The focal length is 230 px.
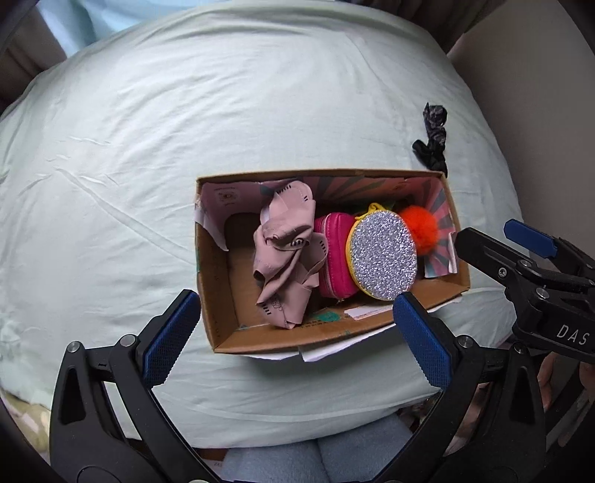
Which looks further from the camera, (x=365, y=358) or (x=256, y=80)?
(x=256, y=80)

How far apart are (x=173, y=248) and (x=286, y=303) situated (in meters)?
0.165

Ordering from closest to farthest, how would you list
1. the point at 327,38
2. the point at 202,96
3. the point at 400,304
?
the point at 400,304
the point at 202,96
the point at 327,38

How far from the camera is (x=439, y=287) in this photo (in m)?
0.262

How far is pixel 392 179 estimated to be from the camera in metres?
0.261

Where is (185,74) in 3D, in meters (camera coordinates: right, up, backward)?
(-0.218, 0.309, -0.333)

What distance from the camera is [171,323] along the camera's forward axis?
0.258 ft

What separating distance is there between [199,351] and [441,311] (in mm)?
361

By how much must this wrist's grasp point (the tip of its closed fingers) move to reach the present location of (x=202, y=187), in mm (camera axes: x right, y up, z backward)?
(-86, 76, -66)

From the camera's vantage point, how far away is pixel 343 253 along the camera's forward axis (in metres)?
0.236

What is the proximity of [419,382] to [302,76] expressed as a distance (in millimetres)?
576

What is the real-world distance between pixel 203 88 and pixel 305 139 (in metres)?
0.217

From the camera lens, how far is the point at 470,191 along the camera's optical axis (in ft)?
1.212

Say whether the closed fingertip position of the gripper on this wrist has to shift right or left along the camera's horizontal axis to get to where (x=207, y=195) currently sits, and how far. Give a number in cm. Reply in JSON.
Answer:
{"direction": "left", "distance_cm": 8.6}

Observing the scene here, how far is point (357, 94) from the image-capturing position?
377 millimetres

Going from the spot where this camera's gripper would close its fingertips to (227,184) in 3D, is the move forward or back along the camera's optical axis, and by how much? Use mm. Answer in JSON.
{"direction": "forward", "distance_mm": 78}

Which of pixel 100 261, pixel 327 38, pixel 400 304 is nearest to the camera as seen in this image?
pixel 400 304

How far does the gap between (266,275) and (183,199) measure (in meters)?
0.168

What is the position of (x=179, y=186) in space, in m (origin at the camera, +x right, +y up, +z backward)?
(-0.165, 0.063, -0.287)

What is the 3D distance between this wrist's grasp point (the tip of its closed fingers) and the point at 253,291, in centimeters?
15.4

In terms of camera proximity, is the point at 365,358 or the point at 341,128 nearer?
the point at 365,358

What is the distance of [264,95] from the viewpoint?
0.343 metres

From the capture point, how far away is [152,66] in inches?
12.92

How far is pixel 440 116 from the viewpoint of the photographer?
0.367 metres

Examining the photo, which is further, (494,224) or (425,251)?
(494,224)

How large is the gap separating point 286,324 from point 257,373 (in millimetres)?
99

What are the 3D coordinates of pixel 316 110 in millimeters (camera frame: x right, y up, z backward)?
(33, 207, -351)
